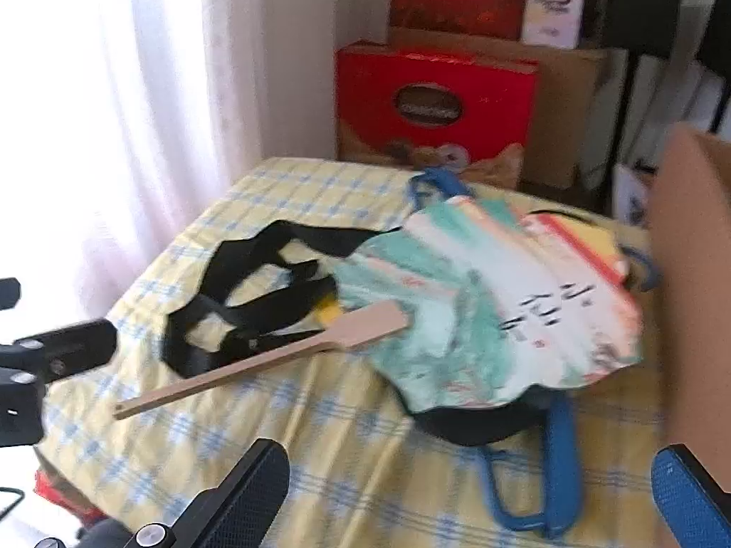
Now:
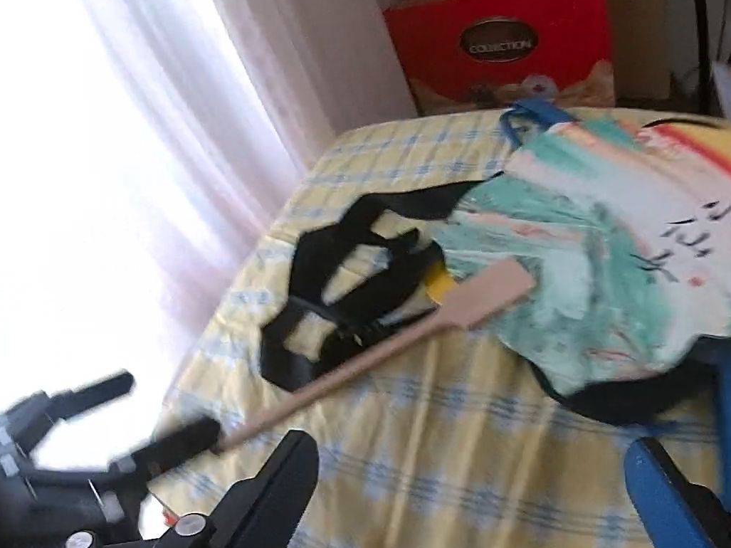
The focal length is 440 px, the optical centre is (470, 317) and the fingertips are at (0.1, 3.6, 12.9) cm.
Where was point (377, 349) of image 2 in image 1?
[268, 355]
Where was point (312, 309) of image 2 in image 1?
[216, 309]
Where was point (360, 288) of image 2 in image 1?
[259, 300]
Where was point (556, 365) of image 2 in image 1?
[414, 389]
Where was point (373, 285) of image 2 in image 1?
[271, 300]
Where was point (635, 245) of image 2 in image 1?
[496, 308]
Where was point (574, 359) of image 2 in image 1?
[429, 387]
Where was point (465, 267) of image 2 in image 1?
[353, 300]
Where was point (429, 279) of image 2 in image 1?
[322, 304]
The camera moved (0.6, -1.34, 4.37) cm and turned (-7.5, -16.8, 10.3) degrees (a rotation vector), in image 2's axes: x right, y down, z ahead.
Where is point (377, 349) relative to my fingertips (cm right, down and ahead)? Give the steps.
In image 1: (268, 355)
Lens distortion: too large to triangulate
Estimated depth ≈ 20.9 cm
Right of the camera = (x - centre x) · depth / focal length = (377 - 470) · 20.9 / 440 = -4.4 cm
Down from the camera = (y - centre y) · depth / focal length = (349 - 317) · 20.9 / 440 = 1.5 cm
From the fingertips = (right, down, depth) - fingertips = (-4.4, 1.5, 20.9) - (0.1, 3.6, 12.9) = (-4.5, -2.1, 8.0) cm
Would closing now pinch that exact spot? no
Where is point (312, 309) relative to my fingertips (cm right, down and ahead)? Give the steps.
In image 1: (216, 309)
Lens distortion: too large to triangulate
Estimated depth ≈ 25.4 cm
Right of the camera ≈ -9.5 cm
Down from the camera ≈ -0.5 cm
From the fingertips = (right, down, depth) - fingertips = (-9.5, -0.5, 25.4) - (0.1, 3.6, 12.9) = (-9.6, -4.1, 12.5) cm
Would closing now pinch that exact spot? no
